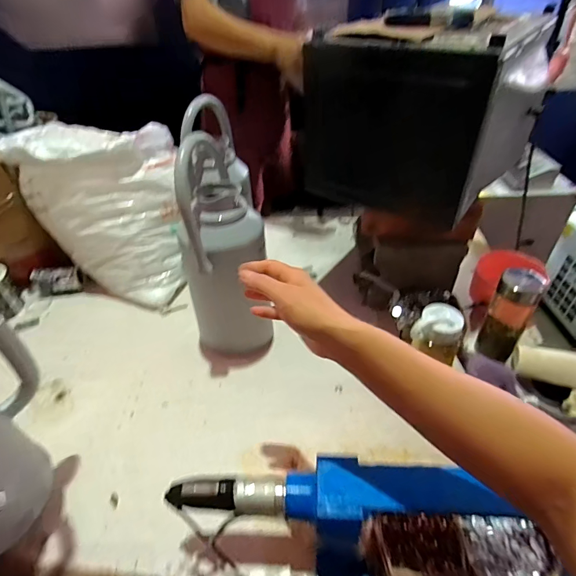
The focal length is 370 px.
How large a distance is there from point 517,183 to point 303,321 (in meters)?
1.197

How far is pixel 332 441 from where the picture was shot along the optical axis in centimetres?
66.4

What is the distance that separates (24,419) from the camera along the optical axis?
70.5 cm

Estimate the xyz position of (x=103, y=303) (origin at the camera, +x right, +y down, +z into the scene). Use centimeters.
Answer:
(-47.9, 4.0, 97.2)

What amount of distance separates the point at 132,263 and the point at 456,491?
2.649 ft

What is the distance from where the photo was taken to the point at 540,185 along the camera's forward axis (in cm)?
130.2

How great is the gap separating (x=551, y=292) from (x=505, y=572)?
164.7 cm

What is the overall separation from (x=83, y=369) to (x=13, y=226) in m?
0.441

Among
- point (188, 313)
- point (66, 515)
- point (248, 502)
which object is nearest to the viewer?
point (248, 502)

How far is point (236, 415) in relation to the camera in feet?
2.344

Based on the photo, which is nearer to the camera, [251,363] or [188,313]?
[251,363]

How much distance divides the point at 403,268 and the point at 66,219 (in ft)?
2.606

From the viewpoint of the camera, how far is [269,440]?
2.211 ft

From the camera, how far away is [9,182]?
90.2cm

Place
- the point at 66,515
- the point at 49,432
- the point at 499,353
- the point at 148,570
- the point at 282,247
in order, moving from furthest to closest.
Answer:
the point at 282,247, the point at 499,353, the point at 49,432, the point at 66,515, the point at 148,570

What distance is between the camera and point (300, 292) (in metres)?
0.369

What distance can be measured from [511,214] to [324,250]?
0.504 meters

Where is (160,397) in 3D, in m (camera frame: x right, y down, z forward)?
(-0.251, 0.215, 0.738)

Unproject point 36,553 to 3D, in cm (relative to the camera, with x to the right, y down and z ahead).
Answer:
(-36.7, 38.7, 54.6)

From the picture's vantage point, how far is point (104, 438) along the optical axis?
0.671m

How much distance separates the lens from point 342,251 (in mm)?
1132

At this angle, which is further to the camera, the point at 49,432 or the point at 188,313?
the point at 188,313

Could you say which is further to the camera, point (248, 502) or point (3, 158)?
point (3, 158)
